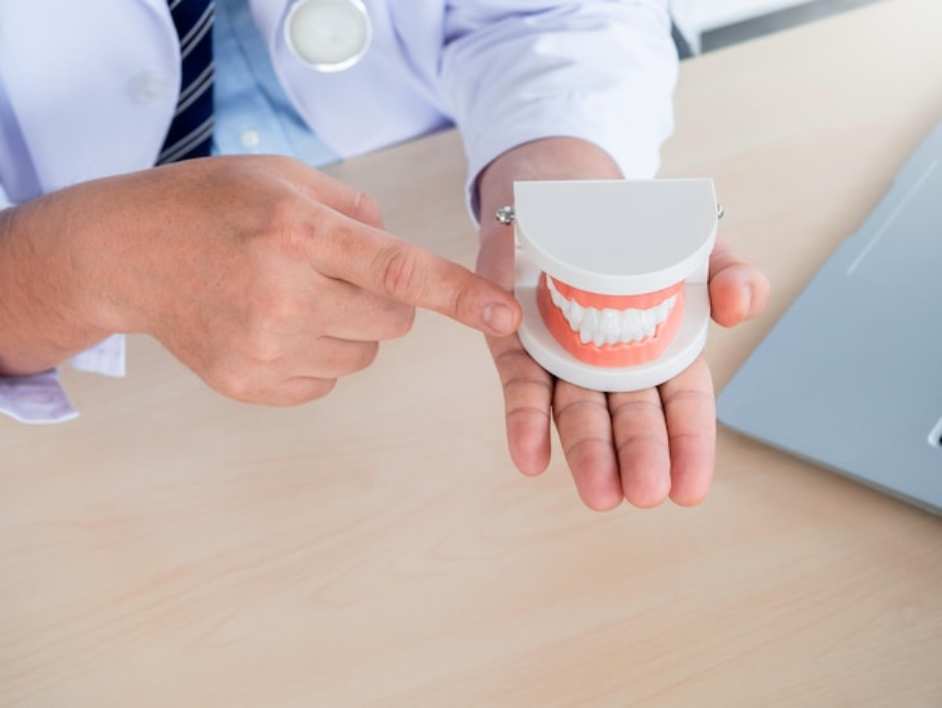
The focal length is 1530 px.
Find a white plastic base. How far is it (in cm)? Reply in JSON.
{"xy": [604, 374], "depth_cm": 56.7}
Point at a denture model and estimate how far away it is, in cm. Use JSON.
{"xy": [614, 277], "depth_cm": 51.5}
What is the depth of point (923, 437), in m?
0.585
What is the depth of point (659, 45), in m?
0.736
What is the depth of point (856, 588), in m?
0.564
